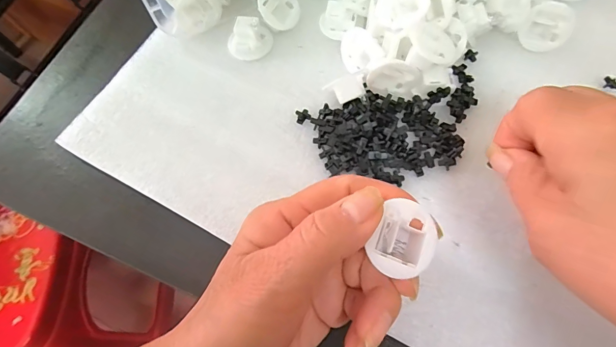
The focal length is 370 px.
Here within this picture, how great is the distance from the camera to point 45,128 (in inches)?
10.78

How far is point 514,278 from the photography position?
0.202 metres

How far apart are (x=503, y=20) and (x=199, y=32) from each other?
0.217 metres

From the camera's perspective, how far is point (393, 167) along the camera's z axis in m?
0.230

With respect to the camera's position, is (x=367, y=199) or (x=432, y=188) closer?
(x=367, y=199)

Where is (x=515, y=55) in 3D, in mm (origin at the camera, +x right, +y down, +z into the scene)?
(147, -83, 262)

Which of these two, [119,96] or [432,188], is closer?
[432,188]

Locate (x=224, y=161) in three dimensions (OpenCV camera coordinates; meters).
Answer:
(-0.054, -0.008, 0.242)

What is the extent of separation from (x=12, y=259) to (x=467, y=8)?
689 mm

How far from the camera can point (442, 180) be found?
0.749 feet

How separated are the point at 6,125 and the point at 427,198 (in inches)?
11.85

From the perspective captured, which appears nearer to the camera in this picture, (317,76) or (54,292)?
(317,76)

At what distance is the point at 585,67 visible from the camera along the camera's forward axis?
9.91 inches

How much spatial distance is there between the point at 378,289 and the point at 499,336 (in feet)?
0.262

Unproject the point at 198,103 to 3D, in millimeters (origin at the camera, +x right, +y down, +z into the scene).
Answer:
(-76, -49, 260)

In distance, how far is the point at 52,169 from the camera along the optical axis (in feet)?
0.845

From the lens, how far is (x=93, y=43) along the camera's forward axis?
0.979ft

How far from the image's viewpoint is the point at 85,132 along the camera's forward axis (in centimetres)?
25.7

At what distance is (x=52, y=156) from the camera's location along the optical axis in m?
0.263

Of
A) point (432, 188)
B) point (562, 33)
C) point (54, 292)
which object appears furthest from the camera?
point (54, 292)

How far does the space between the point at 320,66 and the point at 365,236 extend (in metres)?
0.160

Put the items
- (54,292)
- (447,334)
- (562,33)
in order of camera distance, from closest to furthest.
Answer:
(447,334) < (562,33) < (54,292)

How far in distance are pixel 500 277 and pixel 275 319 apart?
13.3 cm
